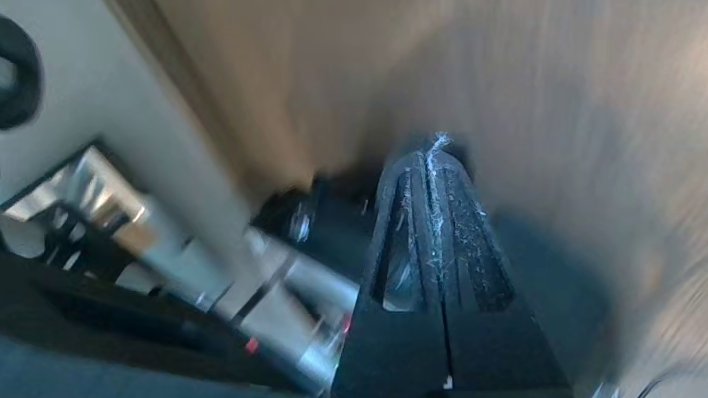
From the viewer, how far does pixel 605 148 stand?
1.391ft

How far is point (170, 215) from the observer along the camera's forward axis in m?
1.035

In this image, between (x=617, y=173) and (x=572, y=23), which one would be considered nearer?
(x=572, y=23)

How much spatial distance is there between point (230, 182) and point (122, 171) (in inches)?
9.70

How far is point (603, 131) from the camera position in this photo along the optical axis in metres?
0.414

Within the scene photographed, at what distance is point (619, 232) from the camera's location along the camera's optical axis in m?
0.489

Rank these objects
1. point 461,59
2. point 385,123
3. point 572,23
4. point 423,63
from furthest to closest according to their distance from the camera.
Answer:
1. point 385,123
2. point 423,63
3. point 461,59
4. point 572,23

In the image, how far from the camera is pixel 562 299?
0.509 metres

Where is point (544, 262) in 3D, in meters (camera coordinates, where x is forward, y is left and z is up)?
(0.531, -0.226, -0.076)

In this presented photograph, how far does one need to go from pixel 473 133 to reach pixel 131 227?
0.731 meters

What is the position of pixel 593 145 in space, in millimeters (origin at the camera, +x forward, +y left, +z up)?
(433, -235, 53)

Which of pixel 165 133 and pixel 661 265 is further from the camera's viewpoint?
pixel 165 133

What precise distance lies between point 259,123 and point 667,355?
0.779m

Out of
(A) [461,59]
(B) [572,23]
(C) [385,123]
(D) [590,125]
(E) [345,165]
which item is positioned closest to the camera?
(B) [572,23]

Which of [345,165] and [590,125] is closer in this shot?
[590,125]

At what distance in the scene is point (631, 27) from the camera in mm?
333

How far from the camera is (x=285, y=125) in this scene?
2.823 feet

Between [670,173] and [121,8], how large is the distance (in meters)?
0.845

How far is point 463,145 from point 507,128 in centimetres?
7.8

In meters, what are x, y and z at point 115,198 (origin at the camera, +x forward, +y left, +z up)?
(0.905, 0.450, 0.001)

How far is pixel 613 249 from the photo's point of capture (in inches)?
20.25

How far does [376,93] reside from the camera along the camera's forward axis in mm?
607

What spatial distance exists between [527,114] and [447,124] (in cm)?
11.4
